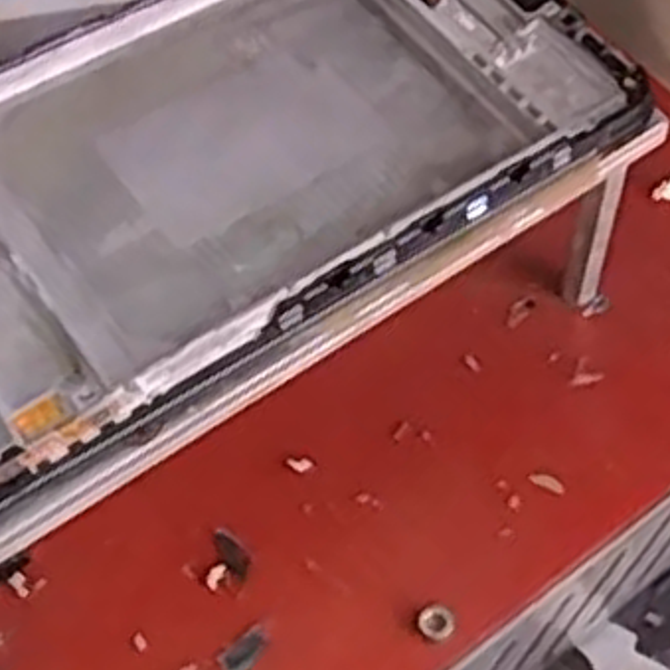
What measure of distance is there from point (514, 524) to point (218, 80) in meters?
0.101

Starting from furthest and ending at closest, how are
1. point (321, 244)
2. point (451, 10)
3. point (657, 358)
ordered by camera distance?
point (657, 358) > point (451, 10) > point (321, 244)

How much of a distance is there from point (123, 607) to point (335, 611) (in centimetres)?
3.8

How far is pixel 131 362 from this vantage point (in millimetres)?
197

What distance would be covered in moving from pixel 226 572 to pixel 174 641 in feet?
0.049

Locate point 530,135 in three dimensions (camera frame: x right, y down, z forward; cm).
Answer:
(3.4, -3.5, 21.6)

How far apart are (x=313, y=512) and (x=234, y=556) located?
1.7cm

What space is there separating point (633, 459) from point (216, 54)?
11.4 centimetres

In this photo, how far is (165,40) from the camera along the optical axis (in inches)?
9.23

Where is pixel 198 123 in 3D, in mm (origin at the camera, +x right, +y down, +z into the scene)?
(-24, -37, 223)

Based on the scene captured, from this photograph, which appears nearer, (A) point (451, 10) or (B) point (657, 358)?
(A) point (451, 10)

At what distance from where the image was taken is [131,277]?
0.676 feet

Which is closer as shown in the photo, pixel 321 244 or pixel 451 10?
pixel 321 244

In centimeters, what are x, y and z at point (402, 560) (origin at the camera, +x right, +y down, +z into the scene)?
(1.3, 4.2, 24.2)

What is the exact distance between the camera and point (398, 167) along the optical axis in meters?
0.217

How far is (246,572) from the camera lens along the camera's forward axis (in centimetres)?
24.0

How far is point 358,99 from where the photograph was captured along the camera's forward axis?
0.227 metres

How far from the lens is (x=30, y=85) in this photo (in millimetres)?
227

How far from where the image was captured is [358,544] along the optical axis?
0.799 feet

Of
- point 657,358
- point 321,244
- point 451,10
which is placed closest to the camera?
point 321,244

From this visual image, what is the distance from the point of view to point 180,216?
213 mm

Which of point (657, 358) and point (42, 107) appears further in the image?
point (657, 358)

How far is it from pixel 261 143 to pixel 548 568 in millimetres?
96
